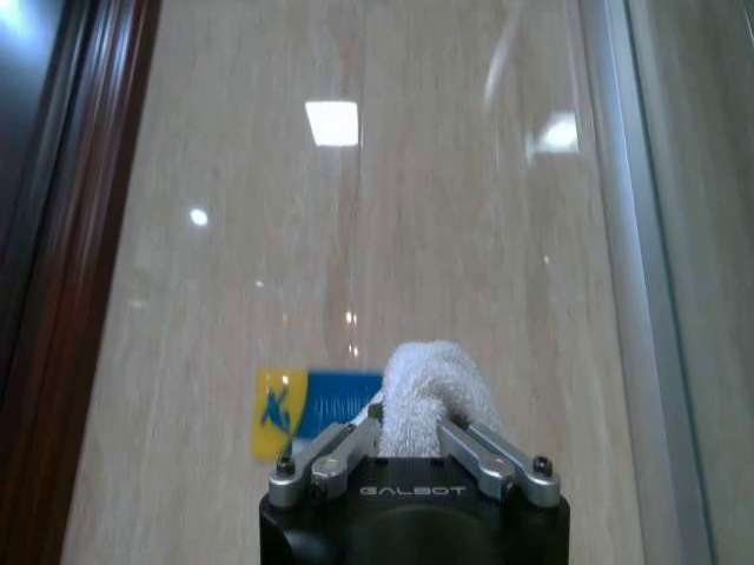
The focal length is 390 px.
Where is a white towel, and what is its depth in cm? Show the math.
Pixel: (432, 381)
Edge pixels: (382, 400), (491, 397)
Apparent span = sqrt((491 - 382)**2 + (400 - 397)**2) = 109 px
True span ~ 5.4 cm
Distance from the camera = focal length * true span / apparent span = 390 * 5.4 / 109 = 19.3 cm
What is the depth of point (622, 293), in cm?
37.2
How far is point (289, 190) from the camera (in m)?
0.411
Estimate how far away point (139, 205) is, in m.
0.409
